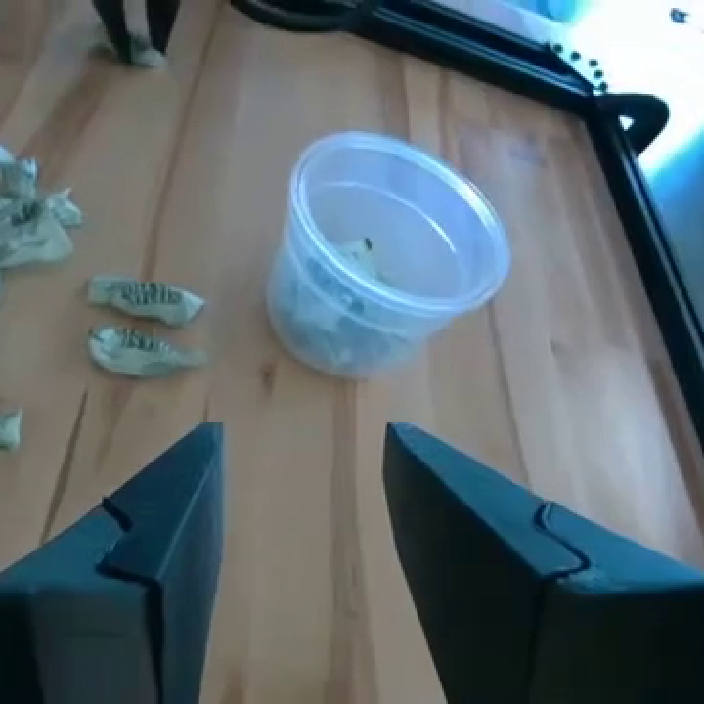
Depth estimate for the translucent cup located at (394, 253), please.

Approx. 34.3 centimetres.

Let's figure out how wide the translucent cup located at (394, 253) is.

Approx. 9.5 centimetres.

